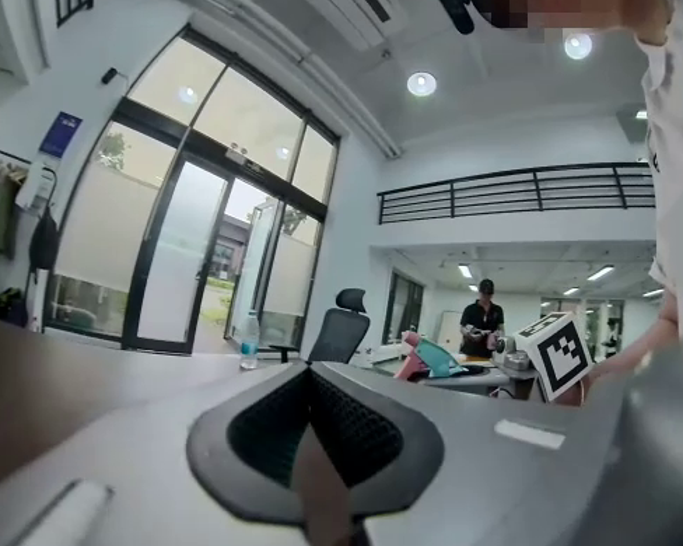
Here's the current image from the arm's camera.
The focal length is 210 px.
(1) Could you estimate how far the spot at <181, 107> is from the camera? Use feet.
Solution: approximately 5.6 ft
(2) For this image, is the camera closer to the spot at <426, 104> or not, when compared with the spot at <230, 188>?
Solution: no
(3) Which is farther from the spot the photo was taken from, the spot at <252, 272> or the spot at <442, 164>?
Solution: the spot at <442, 164>
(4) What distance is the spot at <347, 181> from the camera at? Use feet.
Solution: approximately 12.6 ft
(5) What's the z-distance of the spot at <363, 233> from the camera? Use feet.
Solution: approximately 14.1 ft
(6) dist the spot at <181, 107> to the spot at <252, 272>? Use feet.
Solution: approximately 8.1 ft
